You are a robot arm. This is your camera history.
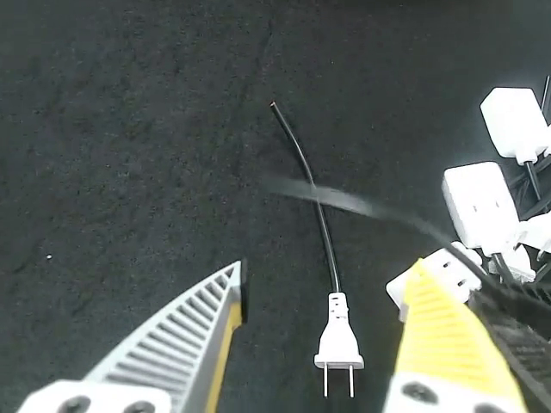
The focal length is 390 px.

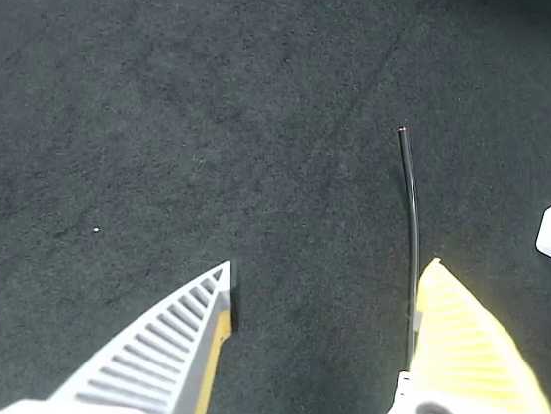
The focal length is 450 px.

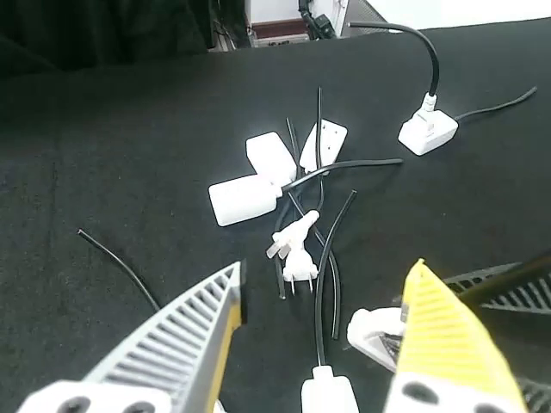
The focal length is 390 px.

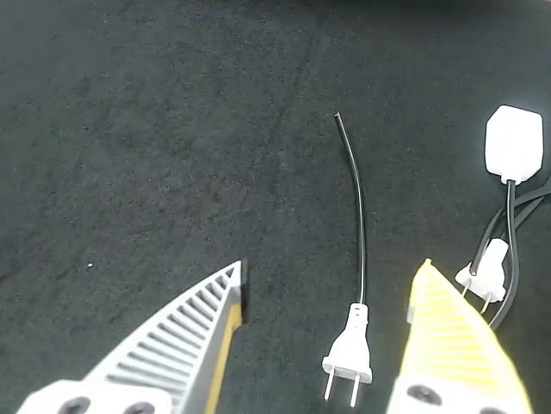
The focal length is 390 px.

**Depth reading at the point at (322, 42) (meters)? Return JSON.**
{"result_m": 0.299}

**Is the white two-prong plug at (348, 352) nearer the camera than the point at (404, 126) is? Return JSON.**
{"result": true}

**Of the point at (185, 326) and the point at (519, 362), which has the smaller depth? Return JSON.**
{"result": "point at (185, 326)"}

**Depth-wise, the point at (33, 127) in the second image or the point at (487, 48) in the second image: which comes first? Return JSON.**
{"result": "point at (33, 127) in the second image"}

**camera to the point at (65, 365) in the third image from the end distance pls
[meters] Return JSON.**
{"result_m": 0.188}

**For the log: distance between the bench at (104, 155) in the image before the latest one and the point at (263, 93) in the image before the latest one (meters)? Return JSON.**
{"result_m": 0.166}

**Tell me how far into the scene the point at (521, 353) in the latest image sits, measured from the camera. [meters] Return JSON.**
{"result_m": 0.211}

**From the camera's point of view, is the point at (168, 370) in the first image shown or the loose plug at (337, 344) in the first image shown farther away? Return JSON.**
{"result": "loose plug at (337, 344) in the first image shown"}

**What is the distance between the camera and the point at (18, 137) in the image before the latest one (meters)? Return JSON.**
{"result_m": 0.358}

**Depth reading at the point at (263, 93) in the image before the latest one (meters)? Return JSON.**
{"result_m": 0.403}

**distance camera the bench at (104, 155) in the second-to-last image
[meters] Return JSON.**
{"result_m": 0.347}

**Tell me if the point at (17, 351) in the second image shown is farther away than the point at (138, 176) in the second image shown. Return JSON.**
{"result": false}

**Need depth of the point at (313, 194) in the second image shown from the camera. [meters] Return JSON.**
{"result_m": 0.241}

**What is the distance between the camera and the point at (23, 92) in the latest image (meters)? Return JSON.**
{"result_m": 0.266}

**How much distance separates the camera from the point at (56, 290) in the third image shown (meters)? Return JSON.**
{"result_m": 0.272}

